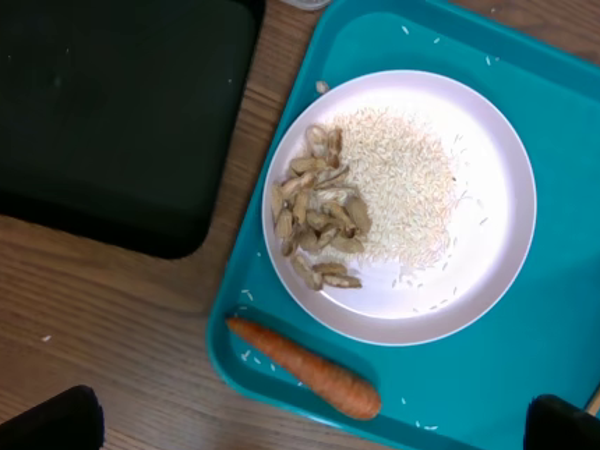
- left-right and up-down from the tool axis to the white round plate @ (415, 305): 0.074 meters right, then 0.111 meters down.
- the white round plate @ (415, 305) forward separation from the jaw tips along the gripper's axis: 0.212 meters.
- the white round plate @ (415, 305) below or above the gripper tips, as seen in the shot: Above.
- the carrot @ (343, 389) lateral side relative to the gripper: Right.
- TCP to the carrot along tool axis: 0.174 meters.
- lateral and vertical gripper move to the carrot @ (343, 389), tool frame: 0.020 meters right, then 0.156 meters down.
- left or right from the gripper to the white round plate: Right.
